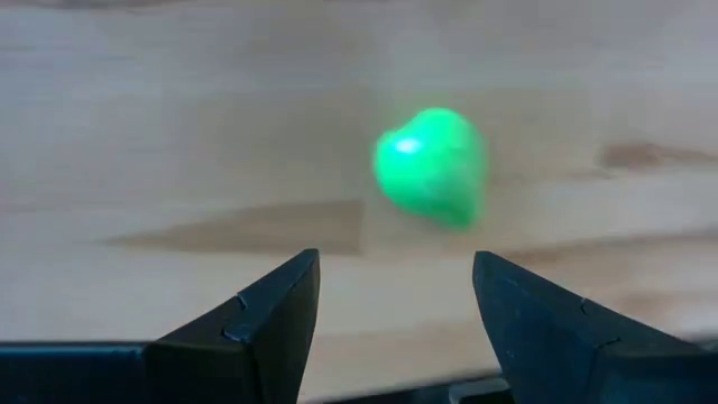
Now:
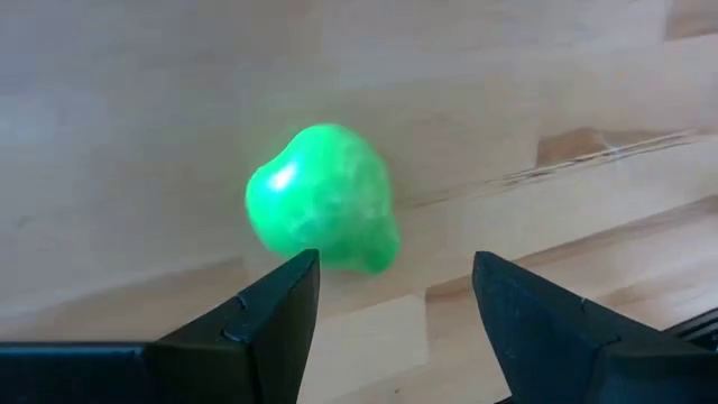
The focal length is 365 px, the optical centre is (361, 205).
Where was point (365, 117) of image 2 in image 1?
[474, 108]
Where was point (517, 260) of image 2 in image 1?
[566, 244]
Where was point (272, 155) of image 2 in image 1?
[402, 127]
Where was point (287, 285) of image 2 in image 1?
on the gripper
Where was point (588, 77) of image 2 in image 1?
[655, 101]
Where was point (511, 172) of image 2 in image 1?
[576, 169]
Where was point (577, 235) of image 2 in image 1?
[621, 232]
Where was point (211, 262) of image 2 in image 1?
[342, 200]
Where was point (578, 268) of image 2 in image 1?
[616, 262]
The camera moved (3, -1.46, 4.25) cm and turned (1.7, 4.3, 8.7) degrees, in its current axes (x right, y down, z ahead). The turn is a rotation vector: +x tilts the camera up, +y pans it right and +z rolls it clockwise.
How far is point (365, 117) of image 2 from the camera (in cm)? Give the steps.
In image 1: (474, 108)
Lens distortion: small
With the camera's turn undone = (474, 108) rotated by (-1.7, -4.3, -8.7) degrees = (429, 108)
Disparity in x = 429 - 365 = 64 px
Pixels from centre = 429 - 361 = 68 px
Depth = (focal length * move right - pixels from centre * move ahead) / disparity = (365 * 3 - 68 * 4.25) / 64 = (1095 - 289) / 64 = 806 / 64 = 12.6 cm
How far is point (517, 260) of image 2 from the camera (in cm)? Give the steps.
In image 1: (566, 244)
Lens distortion: small
With the camera's turn undone = (566, 244) rotated by (-1.7, -4.3, -8.7) degrees = (536, 225)
Disparity in y = 225 - 260 = -35 px
Pixels from centre = 225 - 205 = 20 px
Depth = (focal length * move down - pixels from centre * move ahead) / disparity = (365 * (-1.46) - 20 * 4.25) / (-35) = (-532.9 - 85) / (-35) = -617.9 / (-35) = 17.7 cm
